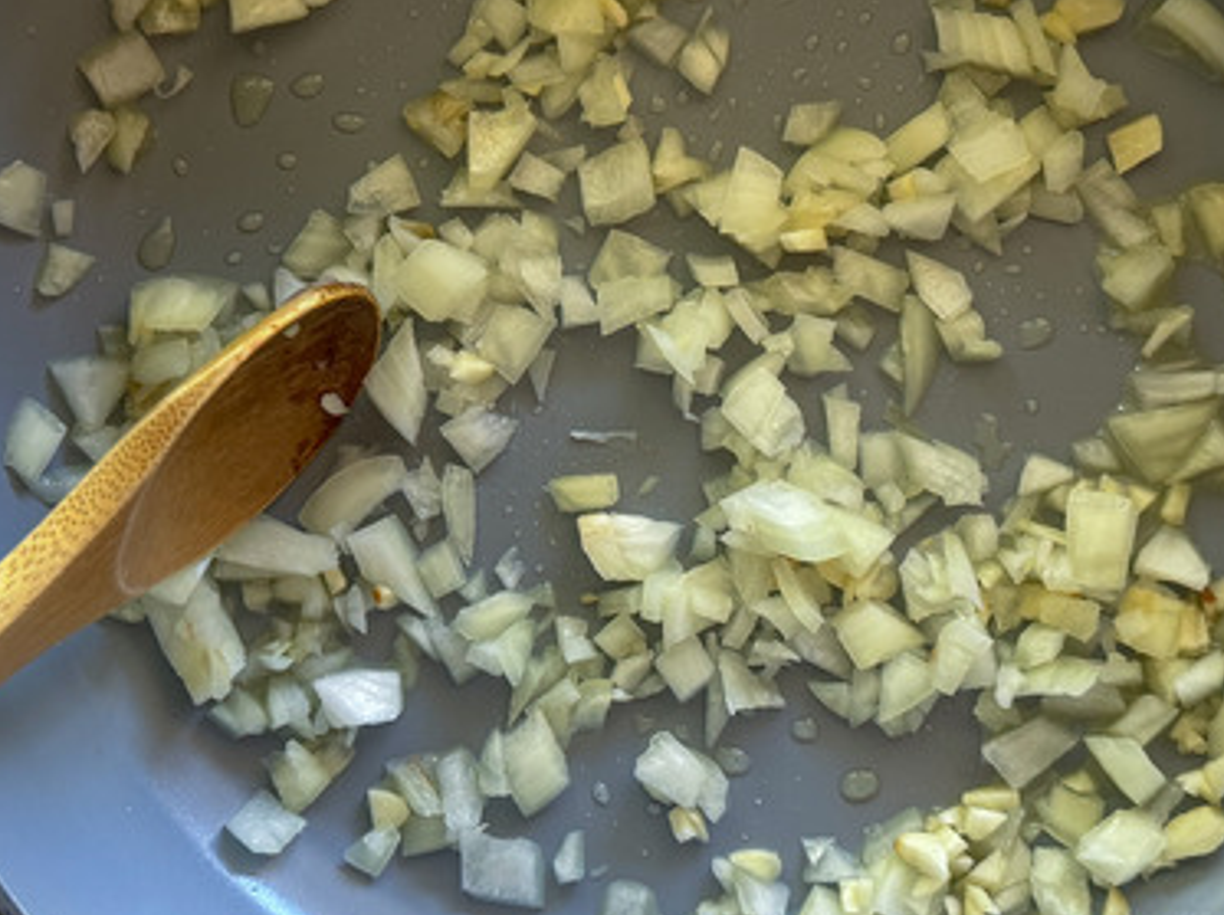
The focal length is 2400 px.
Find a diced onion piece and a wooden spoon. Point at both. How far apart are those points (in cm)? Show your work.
Diced onion piece: at (802, 526), depth ~ 37.0 cm
Wooden spoon: at (123, 526), depth ~ 33.2 cm
Gap across the image ~ 9.8 cm
Depth gap = 37.0 - 33.2 = 3.8 cm
Distance = sqrt(gap across the image**2 + depth gap**2) = sqrt(9.8**2 + 3.8**2) = 10.5 cm
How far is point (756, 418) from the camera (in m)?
0.376
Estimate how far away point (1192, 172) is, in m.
0.384
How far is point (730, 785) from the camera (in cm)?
38.1
